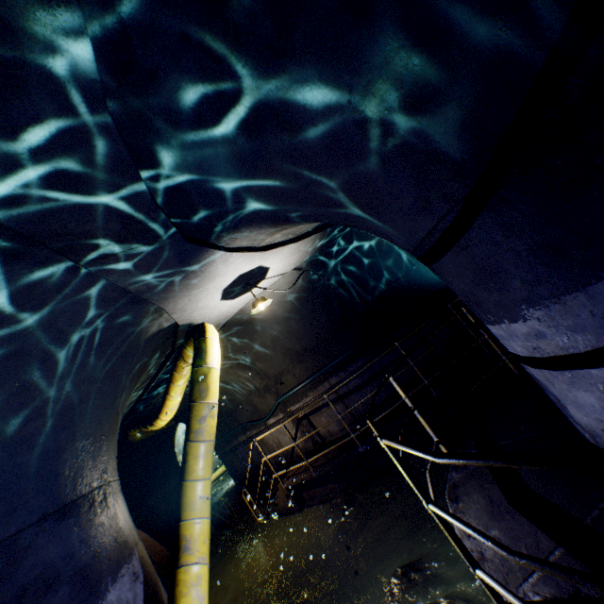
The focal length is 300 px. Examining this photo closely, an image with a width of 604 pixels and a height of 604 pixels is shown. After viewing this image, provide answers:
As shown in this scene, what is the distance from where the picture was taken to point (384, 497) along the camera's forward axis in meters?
5.92

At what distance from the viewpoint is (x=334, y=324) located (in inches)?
304

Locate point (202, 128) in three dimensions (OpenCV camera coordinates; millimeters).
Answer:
(-689, -1198, 2090)

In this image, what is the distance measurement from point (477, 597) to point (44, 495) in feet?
14.2

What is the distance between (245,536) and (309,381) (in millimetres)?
5212

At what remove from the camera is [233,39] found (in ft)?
5.36

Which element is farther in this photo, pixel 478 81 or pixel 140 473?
pixel 140 473

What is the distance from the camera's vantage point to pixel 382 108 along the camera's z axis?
1.87 metres

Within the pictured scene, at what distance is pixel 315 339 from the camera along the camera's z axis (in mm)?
7738

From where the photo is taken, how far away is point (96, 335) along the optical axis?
3488 mm

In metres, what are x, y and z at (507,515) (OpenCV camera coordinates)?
(1.70, 1.77, 2.50)

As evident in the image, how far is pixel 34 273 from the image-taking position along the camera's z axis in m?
2.41

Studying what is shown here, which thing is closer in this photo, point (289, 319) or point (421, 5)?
point (421, 5)

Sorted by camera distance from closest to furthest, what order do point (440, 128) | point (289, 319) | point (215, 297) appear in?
point (440, 128) < point (215, 297) < point (289, 319)

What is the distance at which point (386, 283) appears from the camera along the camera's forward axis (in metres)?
7.87

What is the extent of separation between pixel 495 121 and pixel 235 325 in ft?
20.7

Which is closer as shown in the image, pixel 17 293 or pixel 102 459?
pixel 17 293

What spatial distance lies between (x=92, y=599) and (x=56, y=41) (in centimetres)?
433

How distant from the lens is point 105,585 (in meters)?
3.04

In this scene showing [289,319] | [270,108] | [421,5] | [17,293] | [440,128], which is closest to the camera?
[421,5]

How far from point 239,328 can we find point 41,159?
5.83 m

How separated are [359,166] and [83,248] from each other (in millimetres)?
2286

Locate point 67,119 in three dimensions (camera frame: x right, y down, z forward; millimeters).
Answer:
(-1267, -987, 1632)
